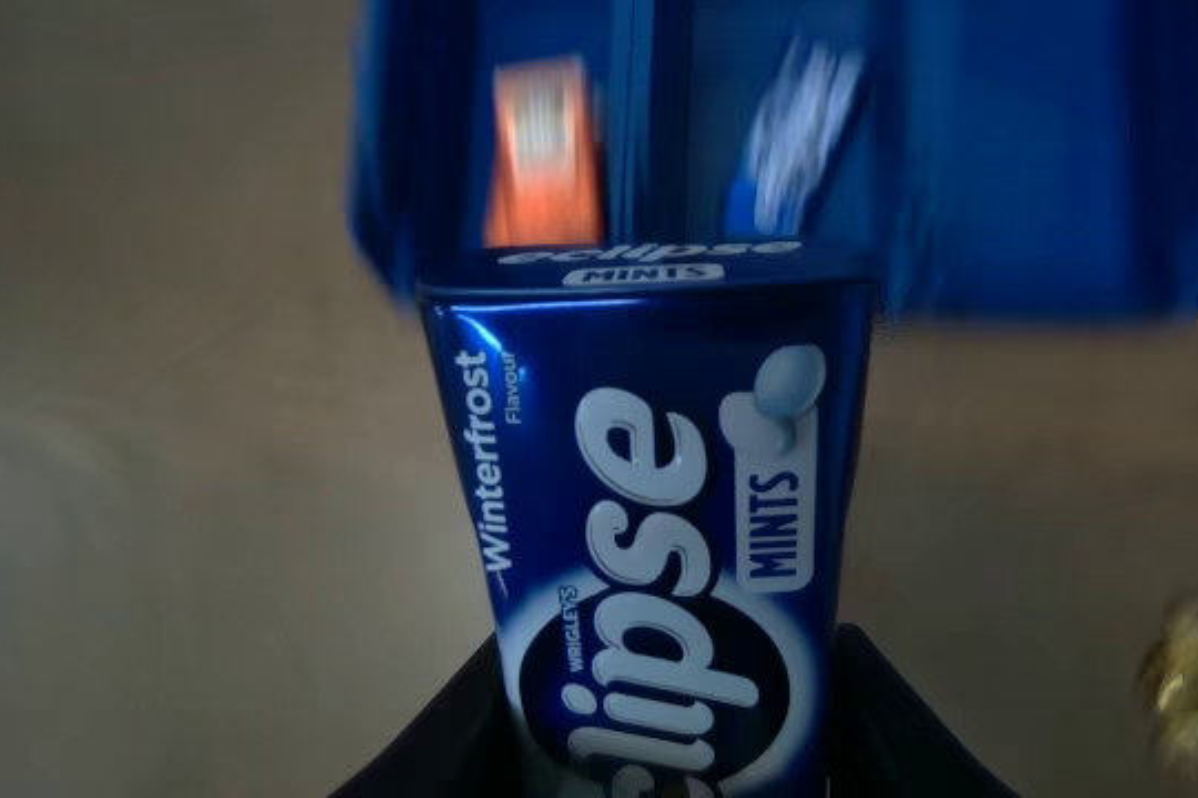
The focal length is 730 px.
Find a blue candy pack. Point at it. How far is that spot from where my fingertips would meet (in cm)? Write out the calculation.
Where the fingertips would meet: at (697, 629), depth: about 9.9 cm
Blue candy pack: at (651, 366), depth: about 5.6 cm
Forward = object depth - fingertip depth = 5.6 - 9.9 = -4.3 cm
Right of the fingertips: about -0.4 cm
Down from the fingertips: about -3.4 cm
Total distance = sqrt(forward^2 + right^2 + down^2) = sqrt((-4.3)^2 + (-0.4)^2 + (-3.4)^2) = 5.5 cm
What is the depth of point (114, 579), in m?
0.323
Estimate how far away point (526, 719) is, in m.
0.067
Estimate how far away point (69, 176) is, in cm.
35.2
